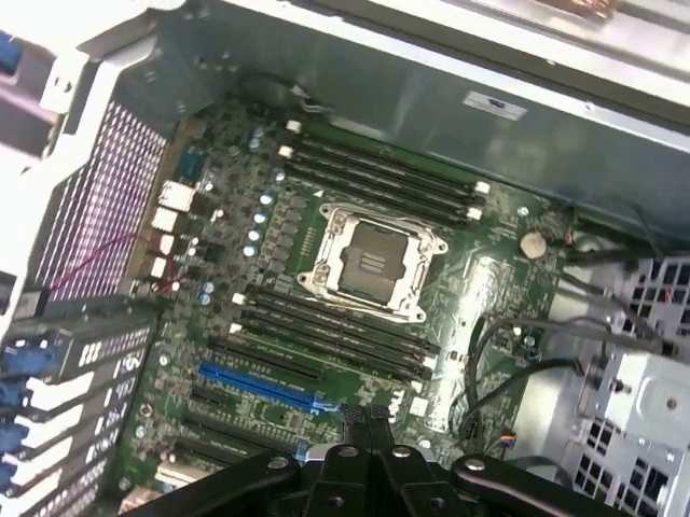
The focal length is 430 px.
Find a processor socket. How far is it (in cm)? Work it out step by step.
Location: (374, 257)
Edges: (321, 246), (424, 279)
Apparent span = sqrt((424 - 321)^2 + (279 - 246)^2) = 108 px
Physical span ≈ 8.5 cm
Distance from the camera = focal length * physical span / apparent span = 430 * 8.5 / 108 = 33.8 cm
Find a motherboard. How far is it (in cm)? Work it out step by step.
Location: (336, 271)
Edges: (140, 287), (464, 365)
Apparent span = sqrt((464 - 140)^2 + (365 - 287)^2) = 333 px
Physical span ≈ 25.7 cm
Distance from the camera = focal length * physical span / apparent span = 430 * 25.7 / 333 = 33.2 cm
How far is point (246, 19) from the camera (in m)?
0.202
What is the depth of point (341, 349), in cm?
33.1
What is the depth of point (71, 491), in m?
0.279
